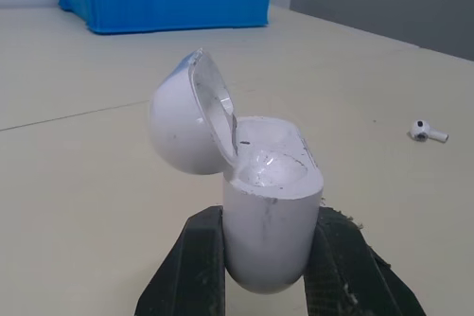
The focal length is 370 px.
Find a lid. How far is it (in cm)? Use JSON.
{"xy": [191, 115], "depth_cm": 6.7}
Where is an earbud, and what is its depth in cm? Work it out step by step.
Pixel: (420, 132)
Endpoints: (411, 126), (443, 142)
Span in the image = √((443 − 411)² + (142 − 126)²) = 36 px
Real span ≈ 3.1 cm
Depth = focal length × real span / span in the image = 370 × 3.1 / 36 = 31.9 cm
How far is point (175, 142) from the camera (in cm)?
6.9
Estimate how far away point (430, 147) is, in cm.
30.0
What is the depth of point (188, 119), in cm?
6.7
